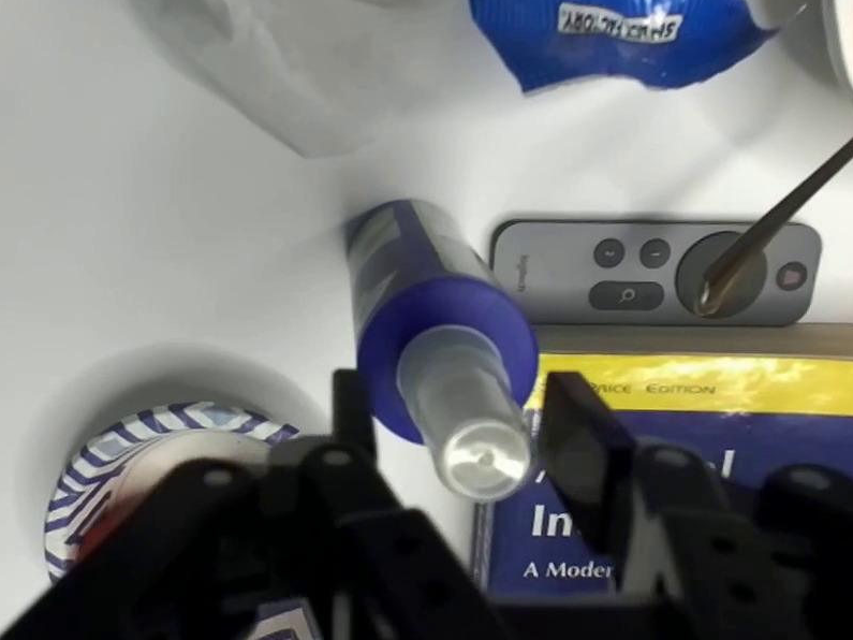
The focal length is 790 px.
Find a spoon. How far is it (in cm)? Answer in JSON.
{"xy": [719, 278], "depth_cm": 26.9}
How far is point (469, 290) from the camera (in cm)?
21.3
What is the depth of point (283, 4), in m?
0.272
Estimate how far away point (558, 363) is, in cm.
31.5
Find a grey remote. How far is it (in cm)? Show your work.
Location: (609, 273)
Opposite edges: (655, 324), (656, 221)
Size in the image = sqrt((656 - 655)^2 + (324 - 221)^2) = 103 px
True size: about 4.5 cm
Distance = focal length * true size / size in the image = 790 * 4.5 / 103 = 34.5 cm
